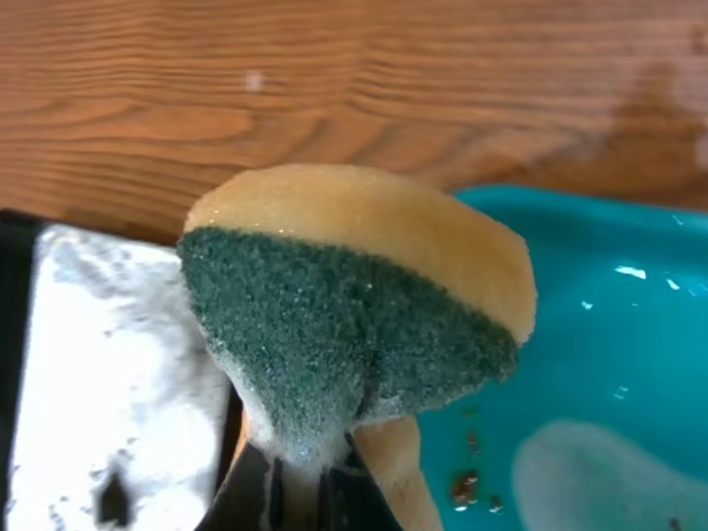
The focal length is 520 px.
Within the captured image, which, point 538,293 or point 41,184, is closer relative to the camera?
point 538,293

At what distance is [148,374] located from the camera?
0.791 ft

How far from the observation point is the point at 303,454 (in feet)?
0.238

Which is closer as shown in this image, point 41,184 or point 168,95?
point 168,95

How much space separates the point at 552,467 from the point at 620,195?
82 millimetres

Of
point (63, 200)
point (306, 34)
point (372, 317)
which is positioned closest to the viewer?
point (372, 317)

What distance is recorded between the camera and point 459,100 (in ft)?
0.598

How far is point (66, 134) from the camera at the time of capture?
298 millimetres

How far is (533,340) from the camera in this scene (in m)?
0.165

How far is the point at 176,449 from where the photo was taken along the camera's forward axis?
231mm

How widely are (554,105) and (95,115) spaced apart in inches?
9.51

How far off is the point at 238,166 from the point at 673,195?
161 millimetres

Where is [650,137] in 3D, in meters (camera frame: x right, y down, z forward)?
(0.083, -0.036, 0.155)

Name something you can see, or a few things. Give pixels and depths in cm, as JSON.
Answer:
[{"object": "soft sponge", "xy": [345, 321], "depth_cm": 7.0}]

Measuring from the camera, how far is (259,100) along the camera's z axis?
225 millimetres

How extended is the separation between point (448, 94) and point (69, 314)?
0.740ft

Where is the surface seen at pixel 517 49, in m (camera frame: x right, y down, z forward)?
(0.052, -0.070, 0.173)

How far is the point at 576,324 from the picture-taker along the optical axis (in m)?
0.159
